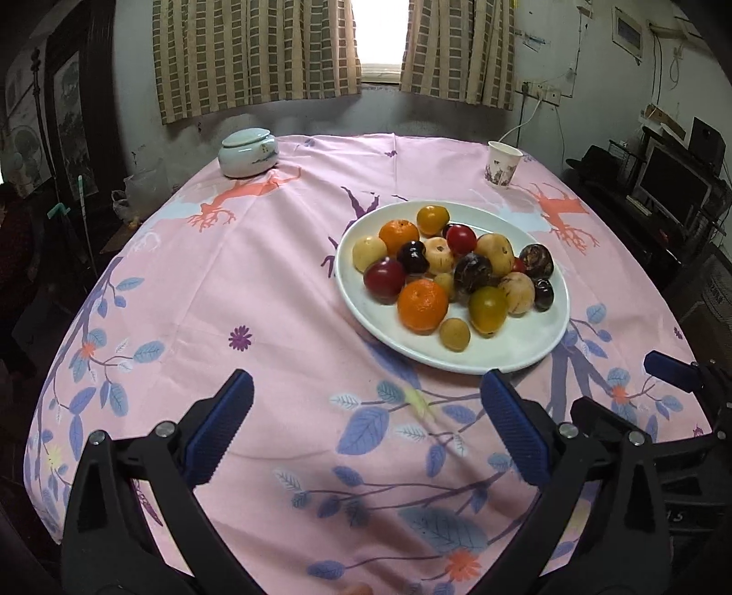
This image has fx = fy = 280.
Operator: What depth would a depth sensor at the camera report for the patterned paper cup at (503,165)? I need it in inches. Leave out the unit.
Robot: 17.6
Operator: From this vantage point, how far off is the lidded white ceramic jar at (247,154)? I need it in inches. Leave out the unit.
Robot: 19.0
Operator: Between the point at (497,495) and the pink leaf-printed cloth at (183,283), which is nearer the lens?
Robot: point at (497,495)
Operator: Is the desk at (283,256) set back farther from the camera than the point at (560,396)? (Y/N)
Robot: Y
